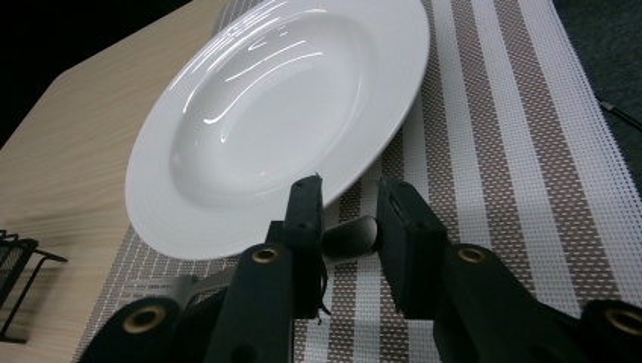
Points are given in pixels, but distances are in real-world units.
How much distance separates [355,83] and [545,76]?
0.322ft

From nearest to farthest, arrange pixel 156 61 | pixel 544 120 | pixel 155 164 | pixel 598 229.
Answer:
pixel 598 229
pixel 544 120
pixel 155 164
pixel 156 61

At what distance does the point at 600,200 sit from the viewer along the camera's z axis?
0.399 ft

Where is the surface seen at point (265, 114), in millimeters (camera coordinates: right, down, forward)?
(-40, -49, 239)

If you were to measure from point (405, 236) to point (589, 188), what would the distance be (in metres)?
0.098

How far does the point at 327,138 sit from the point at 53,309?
25.2 centimetres

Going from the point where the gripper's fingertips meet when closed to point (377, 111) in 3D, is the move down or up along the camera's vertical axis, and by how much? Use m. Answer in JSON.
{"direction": "up", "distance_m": 0.039}

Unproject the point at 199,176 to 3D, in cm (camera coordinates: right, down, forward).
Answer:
(-8.3, -0.3, 22.6)

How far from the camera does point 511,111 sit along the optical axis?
0.513 feet

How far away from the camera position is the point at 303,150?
0.202m

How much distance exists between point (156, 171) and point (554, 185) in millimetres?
222

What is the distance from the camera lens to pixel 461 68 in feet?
0.602

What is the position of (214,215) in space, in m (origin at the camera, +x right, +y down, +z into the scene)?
(-0.058, 0.019, 0.179)

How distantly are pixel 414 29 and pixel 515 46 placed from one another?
5.8 cm

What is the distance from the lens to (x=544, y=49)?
6.49 inches

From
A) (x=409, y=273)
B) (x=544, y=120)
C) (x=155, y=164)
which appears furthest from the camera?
(x=155, y=164)

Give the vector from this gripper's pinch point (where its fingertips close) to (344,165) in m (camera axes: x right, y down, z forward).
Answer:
(0.002, -0.013, 0.033)

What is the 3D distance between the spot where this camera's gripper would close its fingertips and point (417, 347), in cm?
6.5

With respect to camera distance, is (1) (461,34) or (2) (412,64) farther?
(1) (461,34)

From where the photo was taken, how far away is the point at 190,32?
1.381 feet

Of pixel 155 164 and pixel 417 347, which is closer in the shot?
pixel 417 347

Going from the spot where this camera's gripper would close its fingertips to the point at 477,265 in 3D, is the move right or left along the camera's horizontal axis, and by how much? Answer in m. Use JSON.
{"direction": "right", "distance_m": 0.023}

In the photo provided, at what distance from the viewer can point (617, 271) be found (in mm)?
109

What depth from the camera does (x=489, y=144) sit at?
0.501 ft

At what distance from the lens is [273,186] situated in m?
0.198

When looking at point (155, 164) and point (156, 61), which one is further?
point (156, 61)

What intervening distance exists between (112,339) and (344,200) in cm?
13.3
